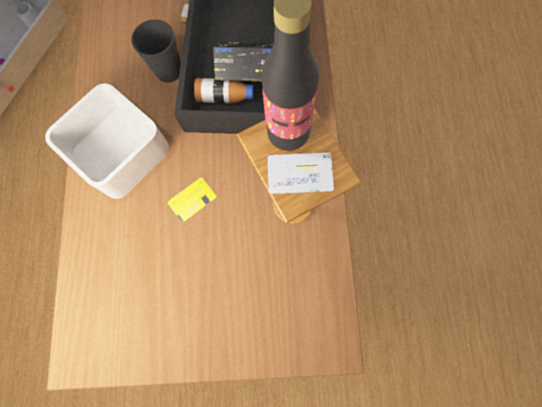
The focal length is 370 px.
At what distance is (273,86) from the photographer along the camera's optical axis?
1.236 feet

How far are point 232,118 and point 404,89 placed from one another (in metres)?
1.214

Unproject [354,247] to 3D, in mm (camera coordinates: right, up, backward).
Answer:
(337, -178, -1507)

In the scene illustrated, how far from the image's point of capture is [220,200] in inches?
30.04

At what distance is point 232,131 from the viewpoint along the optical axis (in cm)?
78.9

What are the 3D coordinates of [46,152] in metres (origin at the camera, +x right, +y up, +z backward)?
(-0.994, 0.225, -1.656)

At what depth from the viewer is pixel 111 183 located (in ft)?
2.312

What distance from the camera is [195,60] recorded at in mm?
831

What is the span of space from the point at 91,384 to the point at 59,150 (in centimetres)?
43.7

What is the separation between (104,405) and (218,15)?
4.537 feet

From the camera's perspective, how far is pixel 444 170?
1.578 meters

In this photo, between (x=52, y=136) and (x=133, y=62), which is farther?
(x=133, y=62)

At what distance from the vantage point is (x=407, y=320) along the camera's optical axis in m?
1.430

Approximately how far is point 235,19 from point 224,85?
0.209 meters

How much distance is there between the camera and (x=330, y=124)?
31.43 inches

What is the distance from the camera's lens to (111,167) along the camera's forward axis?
0.786 m

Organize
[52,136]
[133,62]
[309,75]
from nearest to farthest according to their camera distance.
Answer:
[309,75]
[52,136]
[133,62]

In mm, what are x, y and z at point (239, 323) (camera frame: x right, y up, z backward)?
(-60, -225, -700)

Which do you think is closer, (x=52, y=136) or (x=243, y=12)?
(x=52, y=136)

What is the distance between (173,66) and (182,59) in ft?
0.119

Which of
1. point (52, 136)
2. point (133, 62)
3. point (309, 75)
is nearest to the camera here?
point (309, 75)

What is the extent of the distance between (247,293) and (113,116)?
480 millimetres
